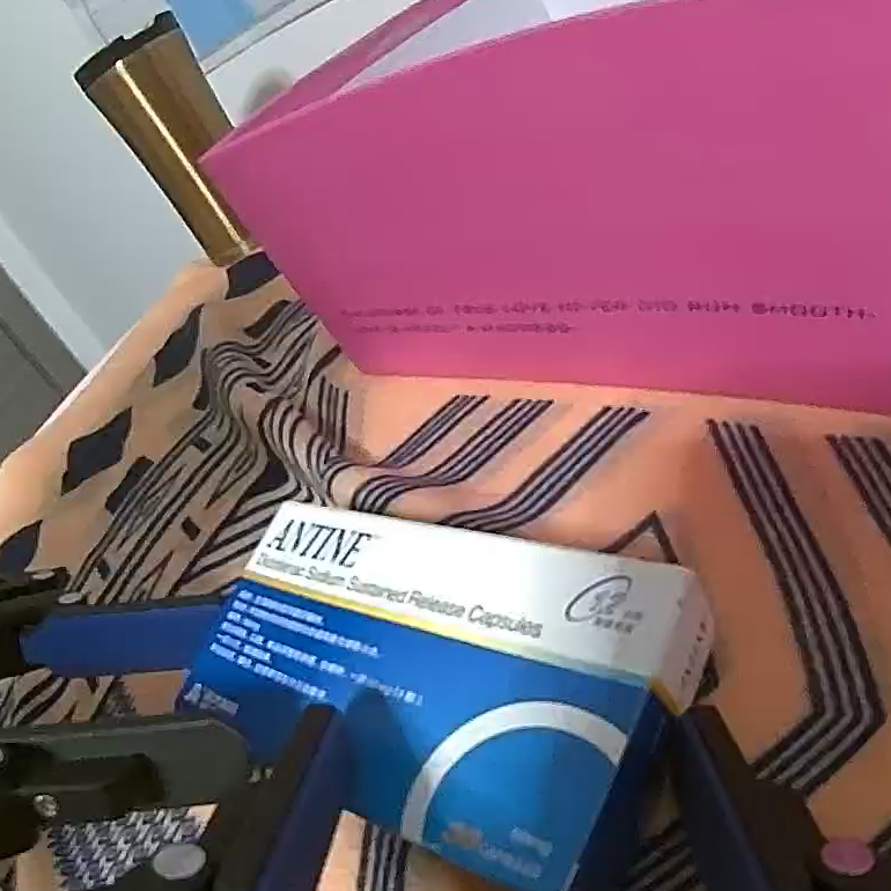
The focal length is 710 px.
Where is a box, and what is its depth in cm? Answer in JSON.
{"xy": [510, 680], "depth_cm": 11.8}
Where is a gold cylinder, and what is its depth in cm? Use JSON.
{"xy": [151, 89], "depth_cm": 36.1}
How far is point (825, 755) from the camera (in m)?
0.114
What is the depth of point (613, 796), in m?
0.104
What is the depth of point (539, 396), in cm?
21.2
